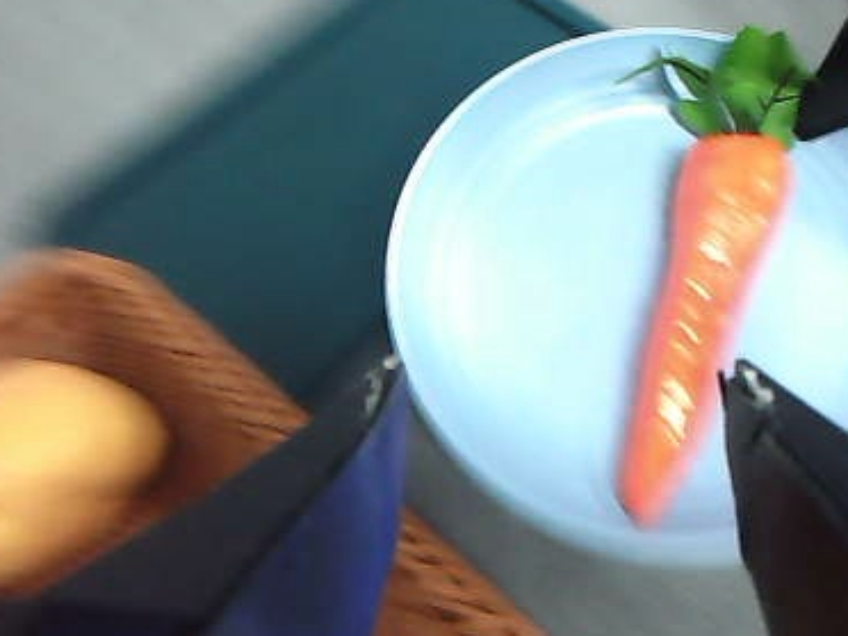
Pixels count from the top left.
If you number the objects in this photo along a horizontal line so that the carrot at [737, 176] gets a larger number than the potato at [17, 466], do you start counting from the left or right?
left

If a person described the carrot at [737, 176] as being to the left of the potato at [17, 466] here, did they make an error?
yes

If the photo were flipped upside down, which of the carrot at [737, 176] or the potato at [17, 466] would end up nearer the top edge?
the potato

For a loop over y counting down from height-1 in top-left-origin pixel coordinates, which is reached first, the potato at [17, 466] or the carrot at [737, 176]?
the potato

